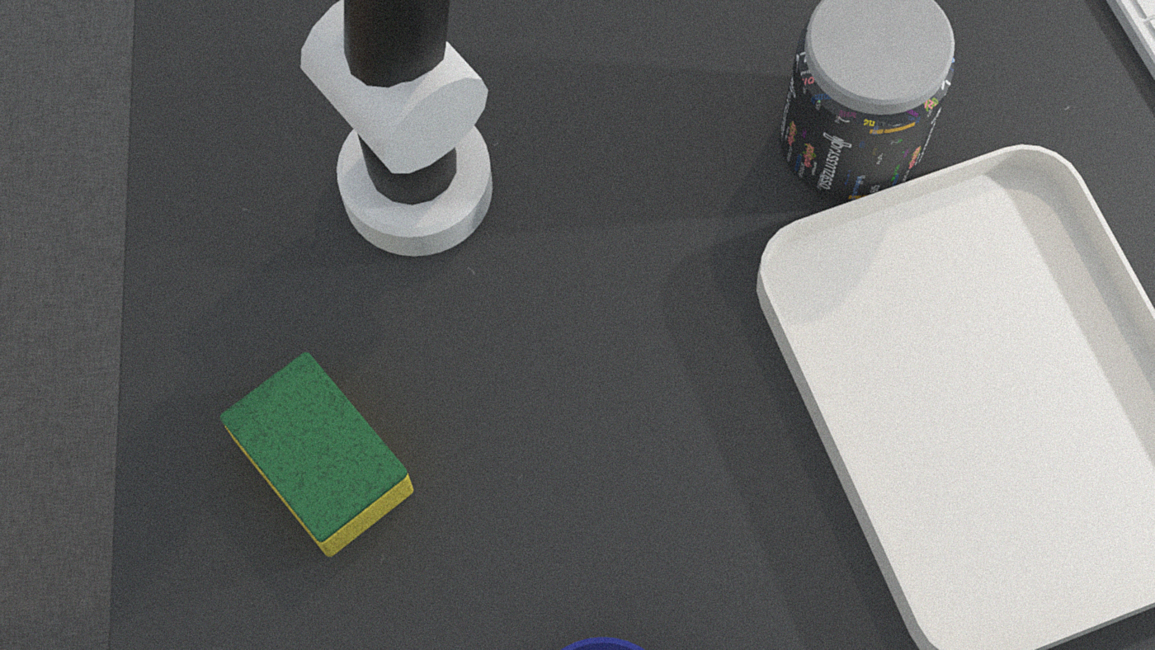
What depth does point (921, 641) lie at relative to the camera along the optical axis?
904 millimetres

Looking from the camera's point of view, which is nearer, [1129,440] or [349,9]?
[349,9]

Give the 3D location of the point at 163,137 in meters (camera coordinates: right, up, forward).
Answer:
(-0.259, 0.118, 1.040)

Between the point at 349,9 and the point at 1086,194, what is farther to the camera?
the point at 1086,194

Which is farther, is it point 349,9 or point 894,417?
point 894,417

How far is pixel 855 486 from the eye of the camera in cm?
92.3

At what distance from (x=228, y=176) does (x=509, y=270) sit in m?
0.186

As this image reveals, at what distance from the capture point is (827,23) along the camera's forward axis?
92.6 centimetres

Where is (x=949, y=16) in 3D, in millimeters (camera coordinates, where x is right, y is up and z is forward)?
(239, 199, 1068)

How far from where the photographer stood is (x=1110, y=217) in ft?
3.324

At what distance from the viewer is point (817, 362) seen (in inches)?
38.43

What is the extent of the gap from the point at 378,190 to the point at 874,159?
11.48 inches

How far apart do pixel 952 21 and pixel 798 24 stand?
0.099 metres

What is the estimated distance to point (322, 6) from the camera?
1075mm

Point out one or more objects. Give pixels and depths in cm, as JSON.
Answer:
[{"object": "sponge", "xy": [318, 454], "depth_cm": 92.1}]

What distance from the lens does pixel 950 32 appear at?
0.923 metres

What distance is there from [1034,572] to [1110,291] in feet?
0.595

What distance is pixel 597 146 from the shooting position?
1035 millimetres
